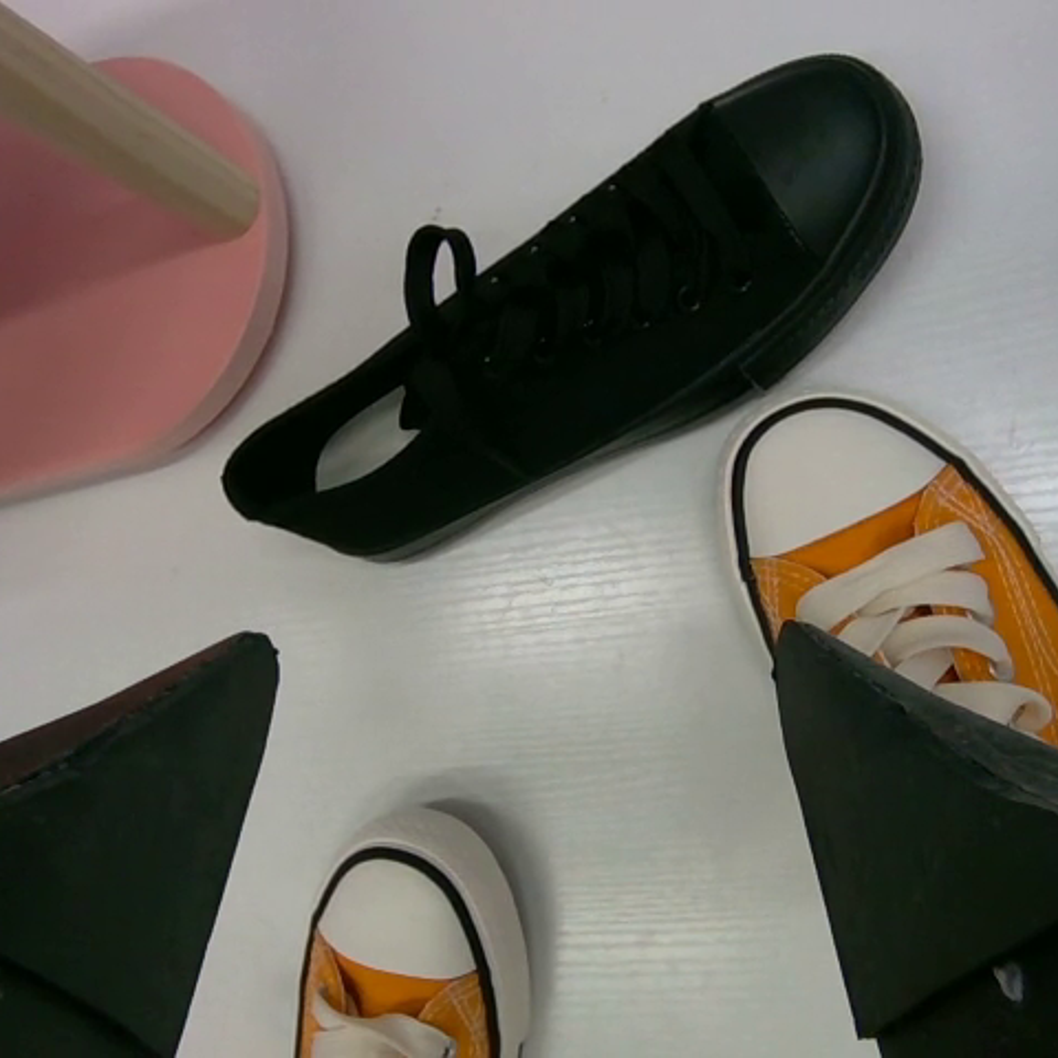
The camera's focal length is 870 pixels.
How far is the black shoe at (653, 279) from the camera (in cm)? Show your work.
Actual span ≈ 24.5 cm
Edges: (226, 481), (920, 154)
Span in the image = √((920 - 226)² + (481 - 154)²) = 767 px
Distance = focal length × actual span / span in the image = 870 × 24.5 / 767 = 27.8 cm
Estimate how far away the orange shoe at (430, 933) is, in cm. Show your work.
Actual span ≈ 7.4 cm
Edges: (311, 933), (521, 933)
Span in the image = 521 - 311 = 210 px
Distance = focal length × actual span / span in the image = 870 × 7.4 / 210 = 30.7 cm
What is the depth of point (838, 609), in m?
0.24
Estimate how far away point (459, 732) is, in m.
0.34
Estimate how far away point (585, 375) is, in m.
0.28
